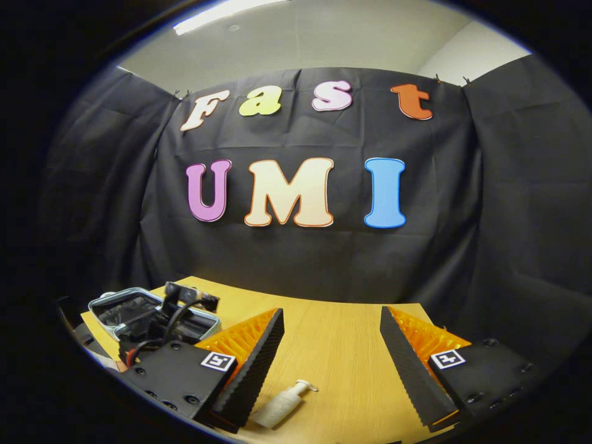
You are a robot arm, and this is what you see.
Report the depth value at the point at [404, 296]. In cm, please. 70 centimetres
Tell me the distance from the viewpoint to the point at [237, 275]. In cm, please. 90 centimetres
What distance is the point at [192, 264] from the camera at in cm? 97 centimetres
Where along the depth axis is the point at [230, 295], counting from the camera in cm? 80 centimetres
